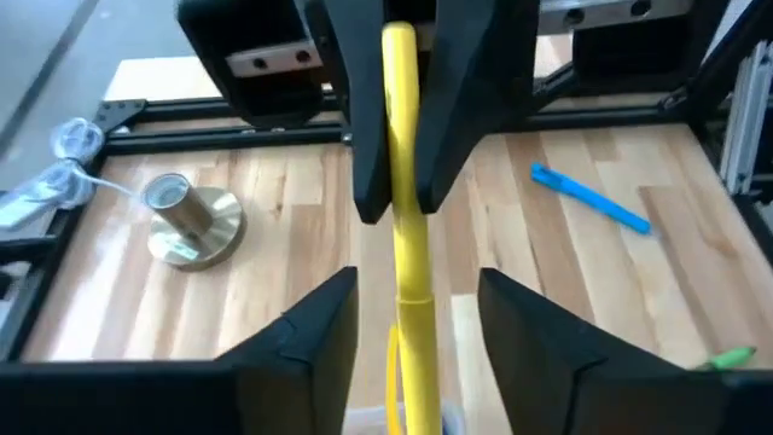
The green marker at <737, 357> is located 379 millimetres from the end effector's fingertips.
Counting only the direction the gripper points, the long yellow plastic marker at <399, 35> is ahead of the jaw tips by 17 millimetres.
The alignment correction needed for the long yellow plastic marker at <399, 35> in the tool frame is 8 millimetres to the left and 66 millimetres up.
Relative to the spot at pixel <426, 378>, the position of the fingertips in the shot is higher.
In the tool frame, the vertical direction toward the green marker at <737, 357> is down.
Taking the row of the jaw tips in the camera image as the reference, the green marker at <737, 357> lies below it.
